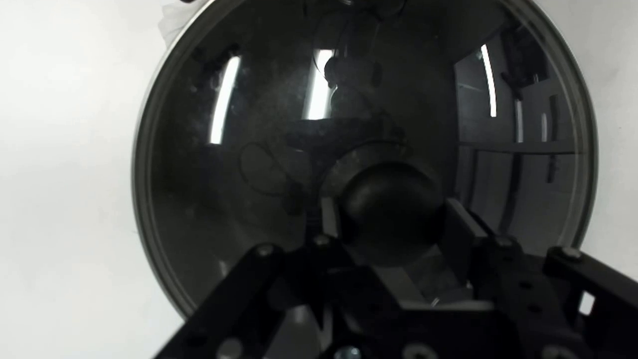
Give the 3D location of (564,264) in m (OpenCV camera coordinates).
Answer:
(0.077, 0.026, 0.115)

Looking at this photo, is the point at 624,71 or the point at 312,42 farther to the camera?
the point at 624,71

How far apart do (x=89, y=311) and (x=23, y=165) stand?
14.8 cm

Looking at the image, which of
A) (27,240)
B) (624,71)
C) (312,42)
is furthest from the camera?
(27,240)

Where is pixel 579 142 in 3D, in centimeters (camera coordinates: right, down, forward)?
(14.5, -2.1, 20.4)

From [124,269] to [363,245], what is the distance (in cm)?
27.9

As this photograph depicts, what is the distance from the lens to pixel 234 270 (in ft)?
0.356

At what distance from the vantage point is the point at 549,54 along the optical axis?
196 mm

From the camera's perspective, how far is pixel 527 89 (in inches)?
8.13

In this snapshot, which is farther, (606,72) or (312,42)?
(606,72)

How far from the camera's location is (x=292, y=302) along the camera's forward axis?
0.384 feet

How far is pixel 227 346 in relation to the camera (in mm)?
82

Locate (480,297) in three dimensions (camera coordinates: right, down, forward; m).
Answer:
(0.057, 0.041, 0.129)

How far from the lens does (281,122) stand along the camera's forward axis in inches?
8.36

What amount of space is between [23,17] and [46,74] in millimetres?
49

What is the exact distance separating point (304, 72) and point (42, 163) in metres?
0.276

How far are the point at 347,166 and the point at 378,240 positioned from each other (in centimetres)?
3.7

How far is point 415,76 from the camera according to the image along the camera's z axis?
0.692 ft

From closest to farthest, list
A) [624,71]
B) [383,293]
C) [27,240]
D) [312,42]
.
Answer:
[383,293] < [312,42] < [624,71] < [27,240]

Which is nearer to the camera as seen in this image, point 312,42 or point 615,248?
point 312,42

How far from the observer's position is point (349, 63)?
8.13 inches

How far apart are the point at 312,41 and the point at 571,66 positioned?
13.9 centimetres

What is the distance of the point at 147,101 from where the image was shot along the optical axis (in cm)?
19.6
